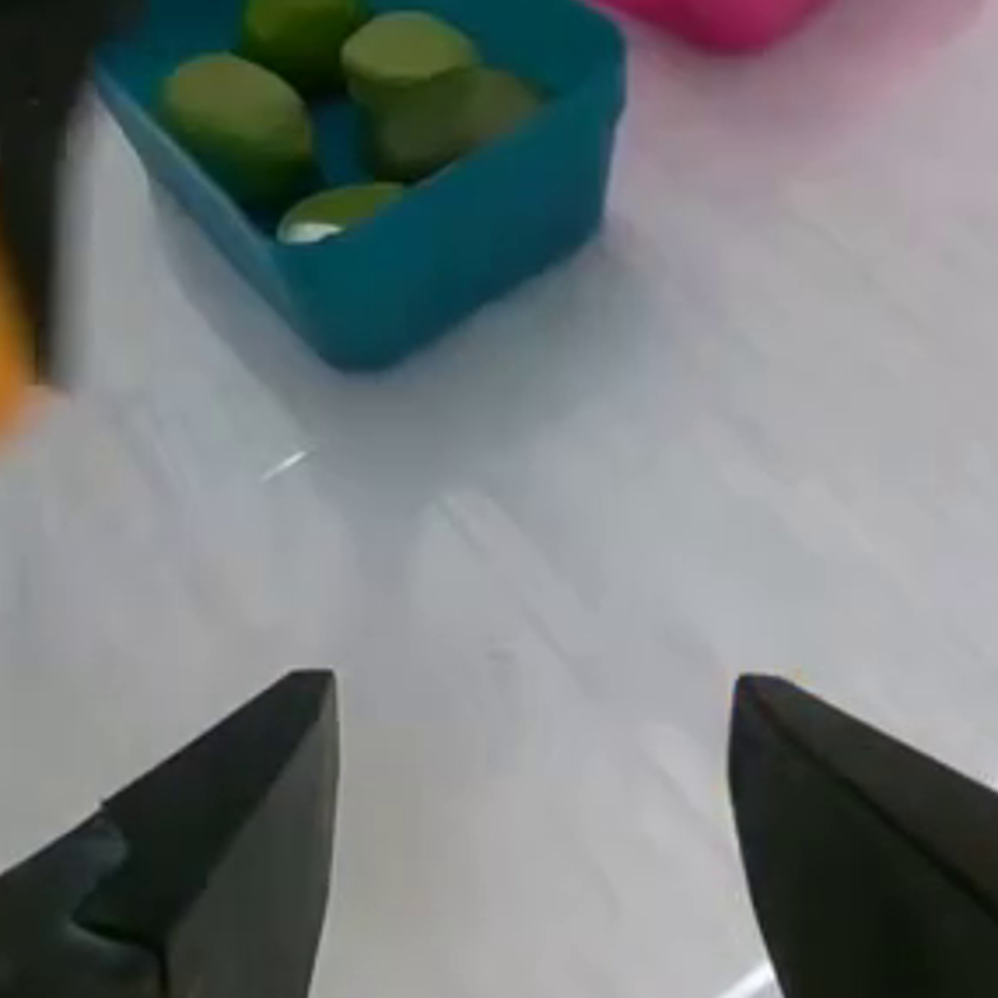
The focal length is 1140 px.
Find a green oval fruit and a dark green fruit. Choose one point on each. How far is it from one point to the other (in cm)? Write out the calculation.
Green oval fruit: at (232, 110), depth ≈ 37.9 cm
Dark green fruit: at (467, 106), depth ≈ 35.1 cm
Offset in the image plane ≈ 7.8 cm
Depth offset = 37.9 − 35.1 = 2.8 cm
Distance = √(offset in the image plane² + depth offset²) = √(7.8² + 2.8²) = 8.3 cm
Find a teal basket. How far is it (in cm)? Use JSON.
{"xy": [379, 285], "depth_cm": 32.9}
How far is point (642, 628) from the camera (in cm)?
30.2
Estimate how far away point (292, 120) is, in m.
0.383
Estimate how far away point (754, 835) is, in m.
0.098
